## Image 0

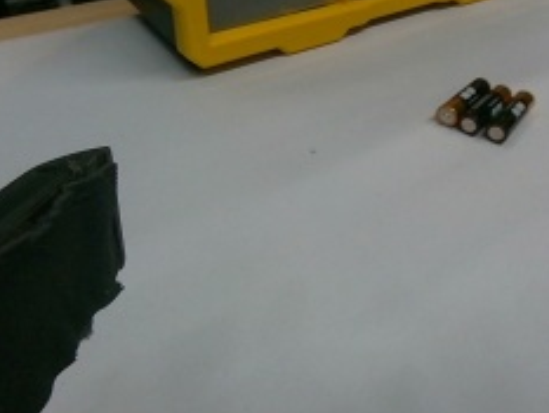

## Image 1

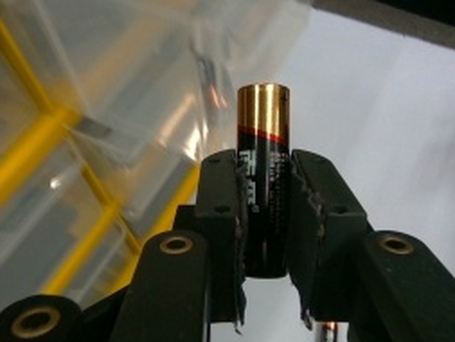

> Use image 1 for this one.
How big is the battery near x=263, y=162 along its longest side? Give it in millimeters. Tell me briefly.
Somewhere around 45 mm.
